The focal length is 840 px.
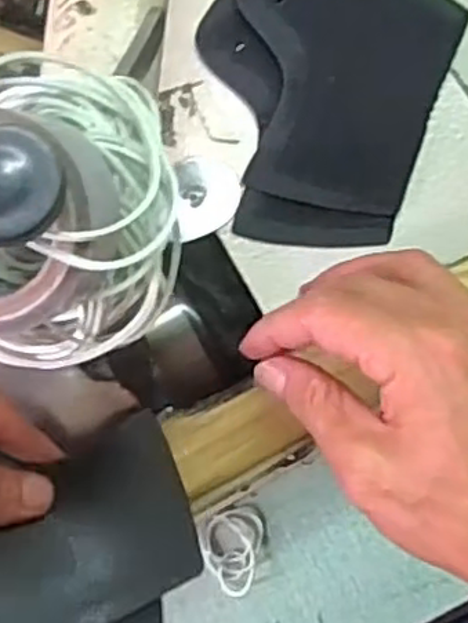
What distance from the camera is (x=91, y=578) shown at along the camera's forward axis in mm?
336

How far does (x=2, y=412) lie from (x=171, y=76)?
169mm

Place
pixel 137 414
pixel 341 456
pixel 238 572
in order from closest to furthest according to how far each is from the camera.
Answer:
pixel 341 456 < pixel 137 414 < pixel 238 572

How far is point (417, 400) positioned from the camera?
0.903 ft

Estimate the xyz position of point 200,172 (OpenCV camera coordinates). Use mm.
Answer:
(-15, -63, 373)

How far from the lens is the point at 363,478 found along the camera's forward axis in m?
0.286

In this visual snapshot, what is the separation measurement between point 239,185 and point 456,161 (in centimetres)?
9.7

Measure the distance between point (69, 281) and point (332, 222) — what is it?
0.725 ft

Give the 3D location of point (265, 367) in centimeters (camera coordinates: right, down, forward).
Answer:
(1.2, 2.1, 32.8)

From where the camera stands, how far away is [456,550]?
0.911 ft

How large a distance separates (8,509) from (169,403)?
8.2 centimetres

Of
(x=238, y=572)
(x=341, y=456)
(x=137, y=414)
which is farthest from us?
(x=238, y=572)

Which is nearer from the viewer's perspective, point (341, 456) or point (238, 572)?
point (341, 456)

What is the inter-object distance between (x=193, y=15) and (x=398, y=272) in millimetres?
157

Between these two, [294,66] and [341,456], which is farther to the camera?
[294,66]

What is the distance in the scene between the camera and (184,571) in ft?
1.149

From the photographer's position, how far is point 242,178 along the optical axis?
373 millimetres

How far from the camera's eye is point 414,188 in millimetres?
376

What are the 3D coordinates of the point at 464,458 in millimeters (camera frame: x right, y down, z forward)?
(70, 44, 270)

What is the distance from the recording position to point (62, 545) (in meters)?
0.336

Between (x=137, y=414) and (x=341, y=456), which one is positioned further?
(x=137, y=414)

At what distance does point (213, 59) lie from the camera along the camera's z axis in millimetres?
378

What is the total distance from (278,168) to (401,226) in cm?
6.0
